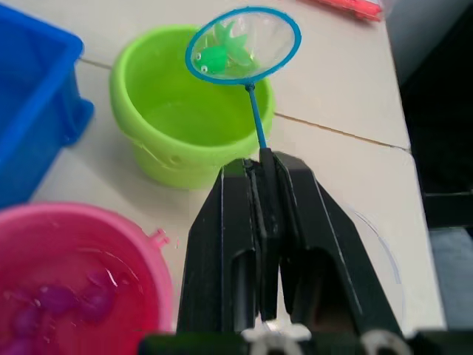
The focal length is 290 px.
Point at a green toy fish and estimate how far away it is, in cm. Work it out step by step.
Pixel: (212, 59)
Opposite edges: (197, 52), (245, 43)
Span in the image = √((245 - 197)² + (52 - 43)²) = 49 px
True span ≈ 3.3 cm
Distance = focal length · true span / span in the image = 290 · 3.3 / 49 = 19.5 cm
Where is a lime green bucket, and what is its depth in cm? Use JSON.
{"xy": [188, 126], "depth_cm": 26.7}
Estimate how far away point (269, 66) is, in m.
0.179
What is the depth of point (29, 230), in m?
0.157
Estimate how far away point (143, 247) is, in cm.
15.8
